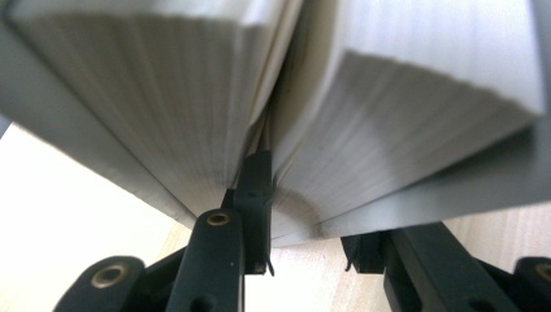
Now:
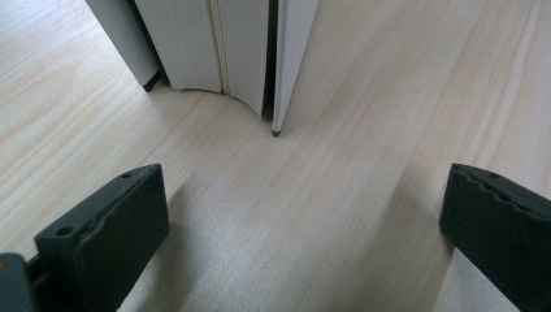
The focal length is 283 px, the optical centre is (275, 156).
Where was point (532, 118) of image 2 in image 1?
[481, 216]
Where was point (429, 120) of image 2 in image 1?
hidden
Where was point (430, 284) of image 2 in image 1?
out of view
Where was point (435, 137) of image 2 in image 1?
hidden
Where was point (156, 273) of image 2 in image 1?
out of view
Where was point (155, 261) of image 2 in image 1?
out of view
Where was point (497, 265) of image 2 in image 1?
on the gripper
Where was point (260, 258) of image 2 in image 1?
out of view
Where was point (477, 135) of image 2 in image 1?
hidden
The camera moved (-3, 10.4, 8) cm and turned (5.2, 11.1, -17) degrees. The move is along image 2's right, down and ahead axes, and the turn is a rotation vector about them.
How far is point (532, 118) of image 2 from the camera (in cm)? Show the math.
In image 1: (481, 216)
Lens distortion: small
Without the rotation = (481, 216) rotated by (-5.2, -11.1, 17) degrees = (385, 282)
Parallax in y = 282 - 118 = 164 px
Pixels from centre = 282 - 156 = 126 px
Depth = (focal length * move down - pixels from centre * move ahead) / parallax = (283 * 10.4 - 126 * 8) / 164 = (2943.2 - 1008) / 164 = 1935.2 / 164 = 11.8 cm
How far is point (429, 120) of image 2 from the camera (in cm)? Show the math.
In image 1: hidden, so can't triangulate
Depth ≈ 11.8 cm
